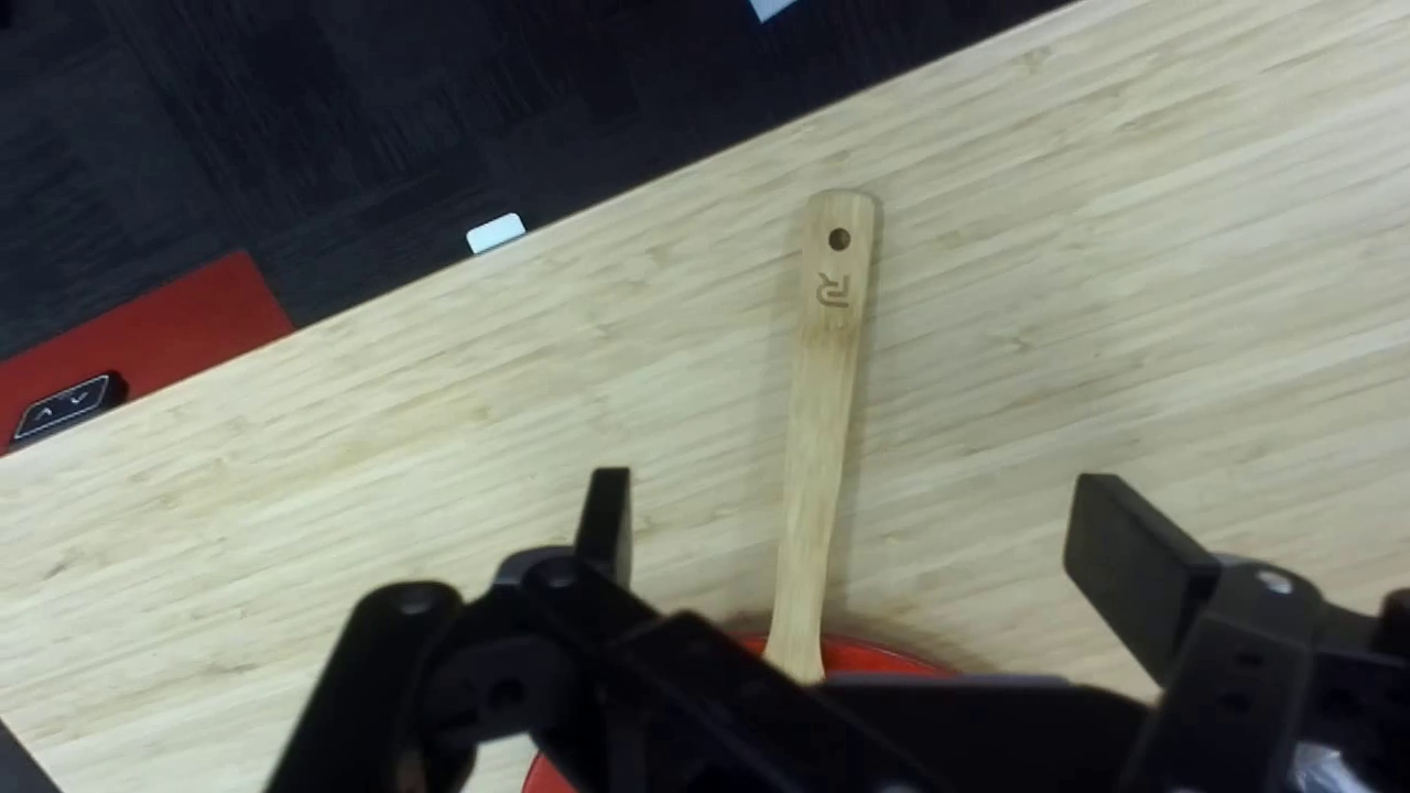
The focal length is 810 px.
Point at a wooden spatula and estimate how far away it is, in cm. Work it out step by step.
Pixel: (839, 227)
Edge pixels: (788, 433), (845, 438)
Apparent span = sqrt((845 - 788)**2 + (438 - 433)**2) = 57 px
True span ~ 2.2 cm
Depth = focal length * true span / apparent span = 810 * 2.2 / 57 = 31.3 cm
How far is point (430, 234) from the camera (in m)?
1.12
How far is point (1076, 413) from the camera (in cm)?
32.1
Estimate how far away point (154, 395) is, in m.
0.34
